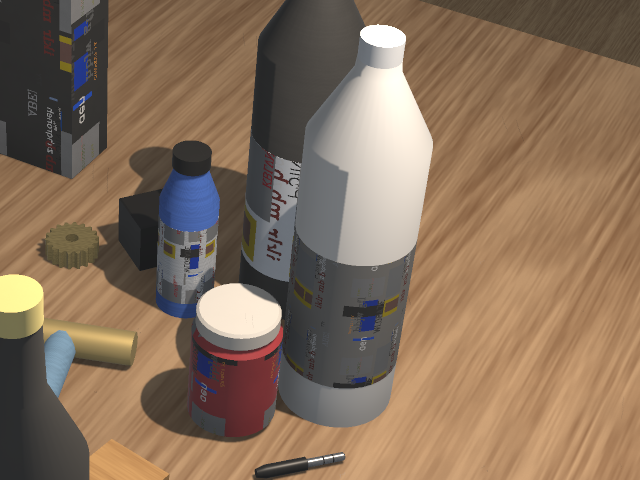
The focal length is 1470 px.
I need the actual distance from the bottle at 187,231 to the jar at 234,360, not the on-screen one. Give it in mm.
about 144 millimeters
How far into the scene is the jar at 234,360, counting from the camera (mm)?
about 1033 millimeters
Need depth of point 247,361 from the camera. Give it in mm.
about 1035 millimeters
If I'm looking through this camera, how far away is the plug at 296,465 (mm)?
about 1058 millimeters
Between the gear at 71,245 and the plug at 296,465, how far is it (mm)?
about 298 millimeters
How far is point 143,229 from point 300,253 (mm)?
about 215 millimeters
